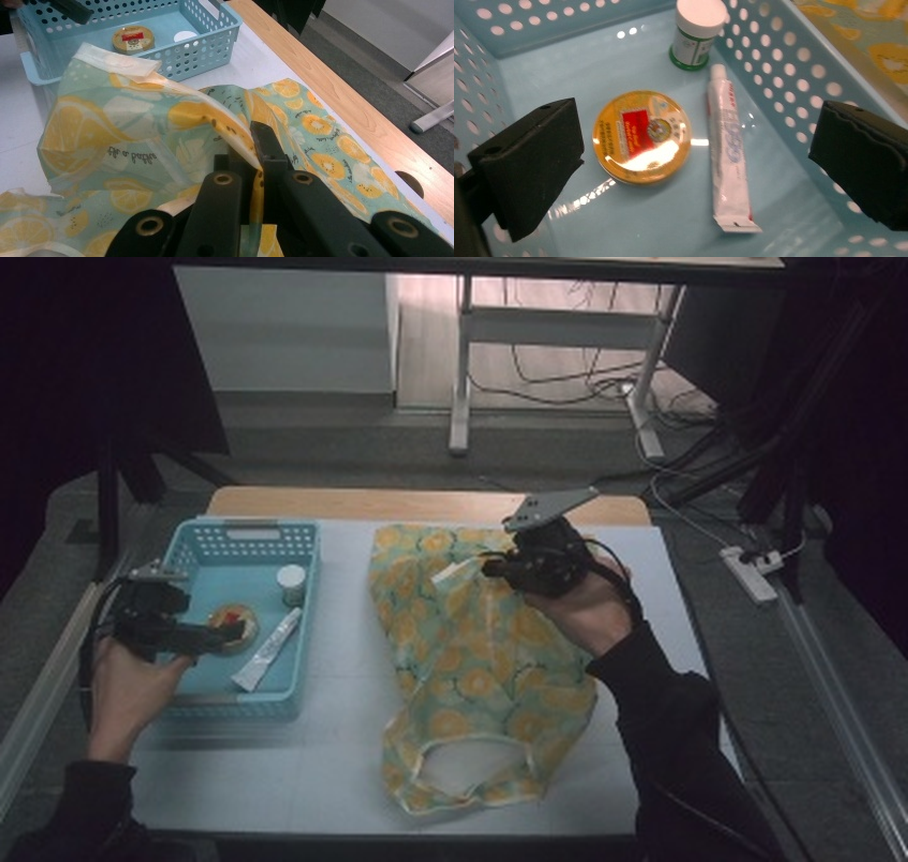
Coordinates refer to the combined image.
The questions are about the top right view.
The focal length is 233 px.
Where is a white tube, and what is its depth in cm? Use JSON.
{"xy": [728, 155], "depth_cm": 17.4}
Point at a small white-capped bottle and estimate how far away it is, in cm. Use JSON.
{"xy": [696, 32], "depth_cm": 17.6}
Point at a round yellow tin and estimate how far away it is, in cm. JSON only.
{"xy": [640, 137], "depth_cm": 16.2}
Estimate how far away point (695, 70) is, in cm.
21.9
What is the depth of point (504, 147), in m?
0.054
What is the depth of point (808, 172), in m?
0.188
